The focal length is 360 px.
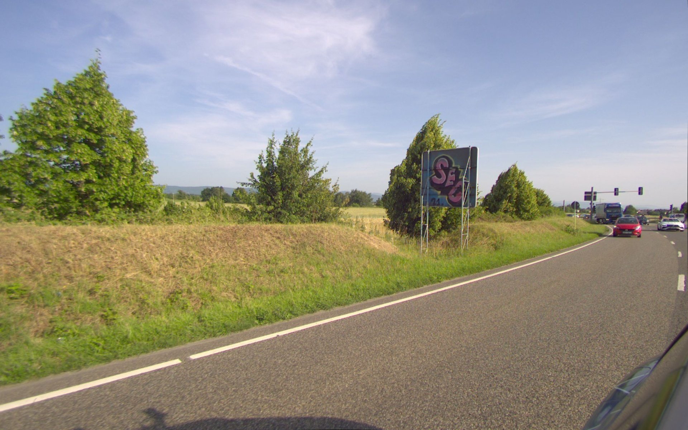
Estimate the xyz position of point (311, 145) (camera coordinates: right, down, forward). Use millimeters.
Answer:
(-918, -2086, 11773)

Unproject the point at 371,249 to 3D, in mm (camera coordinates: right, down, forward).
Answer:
(840, 992, 9370)

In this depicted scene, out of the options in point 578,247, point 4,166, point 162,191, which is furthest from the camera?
point 578,247

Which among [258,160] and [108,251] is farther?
[258,160]

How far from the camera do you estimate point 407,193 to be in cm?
1929

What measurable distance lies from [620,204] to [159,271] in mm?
80528

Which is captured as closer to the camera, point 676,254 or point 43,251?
point 43,251

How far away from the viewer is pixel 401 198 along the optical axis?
63.3 feet

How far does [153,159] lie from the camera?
955 centimetres

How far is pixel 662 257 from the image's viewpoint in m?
12.7

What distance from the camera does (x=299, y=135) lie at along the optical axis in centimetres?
1254

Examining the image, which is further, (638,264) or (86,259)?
(638,264)

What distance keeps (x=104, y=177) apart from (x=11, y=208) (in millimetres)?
1832

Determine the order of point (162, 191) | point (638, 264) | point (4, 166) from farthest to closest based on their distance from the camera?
1. point (638, 264)
2. point (162, 191)
3. point (4, 166)

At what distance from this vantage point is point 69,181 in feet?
30.4

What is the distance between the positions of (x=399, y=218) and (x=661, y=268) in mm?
10395

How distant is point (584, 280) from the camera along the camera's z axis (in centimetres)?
821

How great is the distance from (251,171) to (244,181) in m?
1.22

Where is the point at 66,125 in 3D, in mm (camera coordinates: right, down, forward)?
(-6115, -1831, 7980)

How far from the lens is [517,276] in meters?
8.84

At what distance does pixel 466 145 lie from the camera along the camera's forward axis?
1413cm

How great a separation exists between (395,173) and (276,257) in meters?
12.6

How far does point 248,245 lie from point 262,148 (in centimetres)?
531
